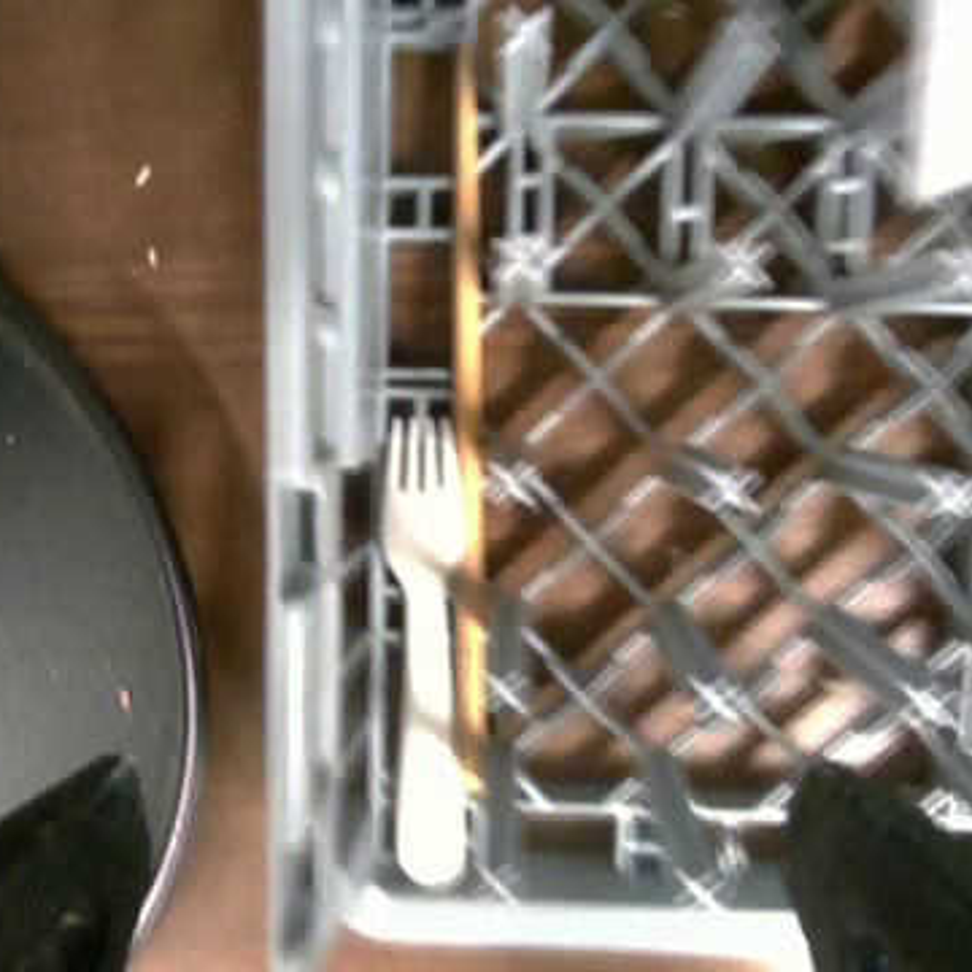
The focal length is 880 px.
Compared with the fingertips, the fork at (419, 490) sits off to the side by 0.02 m to the left.
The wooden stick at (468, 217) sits 0.22 m from the gripper's fingertips.
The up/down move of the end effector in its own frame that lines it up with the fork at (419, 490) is 0.05 m down.
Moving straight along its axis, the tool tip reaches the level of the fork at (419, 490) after 0.19 m.
